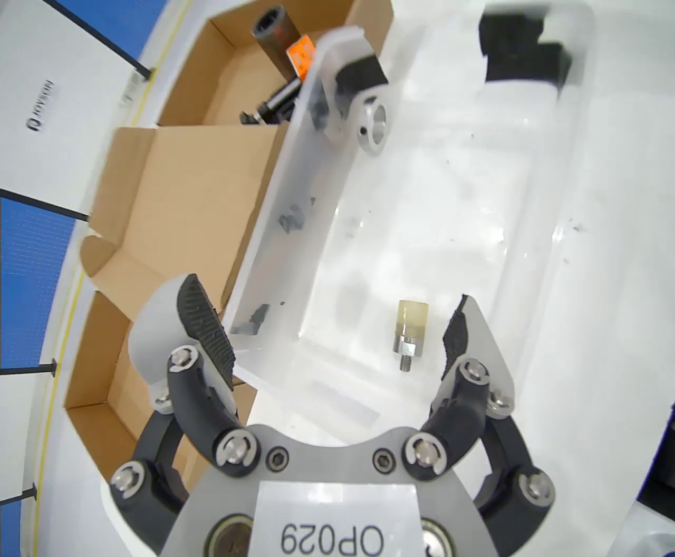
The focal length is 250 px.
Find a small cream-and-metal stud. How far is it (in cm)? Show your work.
Location: (410, 332)
Edges: (405, 371), (414, 301)
Apparent size = sqrt((414 - 405)**2 + (371 - 301)**2) = 71 px
Real size ~ 6.1 cm
Distance = focal length * real size / apparent size = 250 * 6.1 / 71 = 21.5 cm
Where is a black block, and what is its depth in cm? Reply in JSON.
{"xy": [519, 51], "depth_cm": 16.1}
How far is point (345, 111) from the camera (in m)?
0.257
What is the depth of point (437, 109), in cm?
25.1
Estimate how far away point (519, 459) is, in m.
0.068
